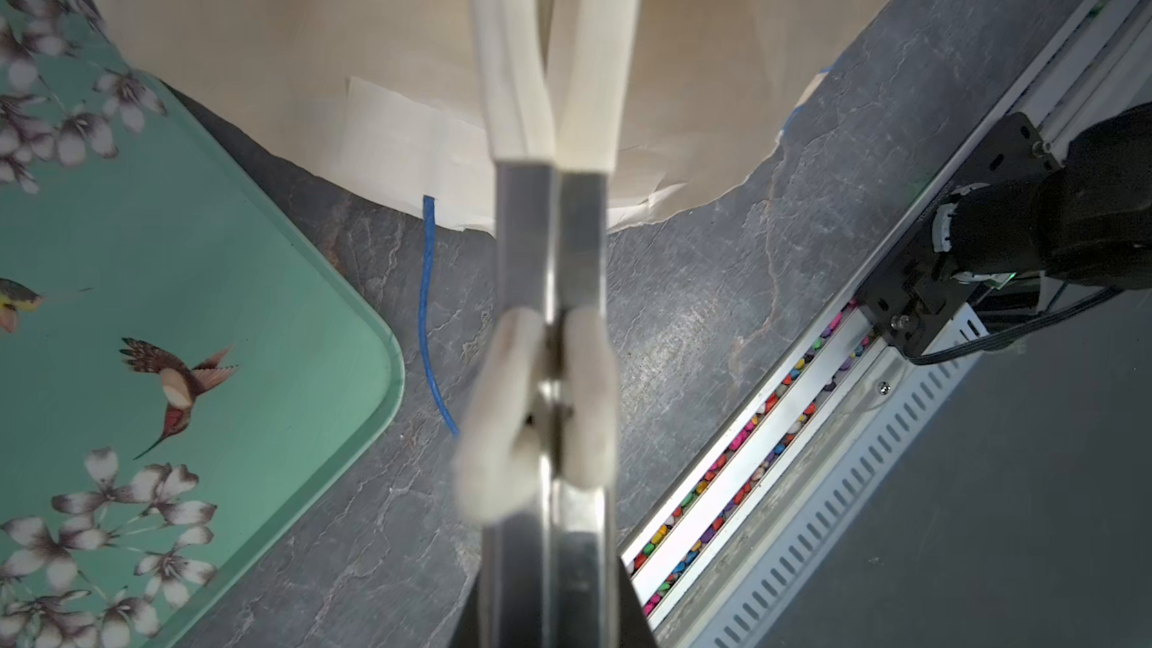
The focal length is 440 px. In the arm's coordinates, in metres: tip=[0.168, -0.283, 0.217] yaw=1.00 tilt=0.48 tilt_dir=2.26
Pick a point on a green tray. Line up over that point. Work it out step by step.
Green tray: at (79, 189)
Spot straight below the gripper: (537, 590)
Gap right in the image ≈ -0.232 m
Gap up in the image ≈ 0.129 m
Image right, in the arm's axes = (cos(yaw), sin(yaw)) = (cos(1.00), sin(1.00)) = (0.540, 0.841)
Image up, in the arm's axes = (-sin(yaw), cos(yaw)) = (-0.841, 0.540)
Move = gap right × image right + gap up × image up = -0.232 × (0.540, 0.841) + 0.129 × (-0.841, 0.540) = (-0.234, -0.125) m
Goal = tip + move = (0.168, -0.283) + (-0.234, -0.125) = (-0.066, -0.408) m
Distance to move = √((-0.234)² + (-0.125)²) = 0.265 m
Already lined up (within 0.02 m)? 0.265 ≥ 0.02, so no
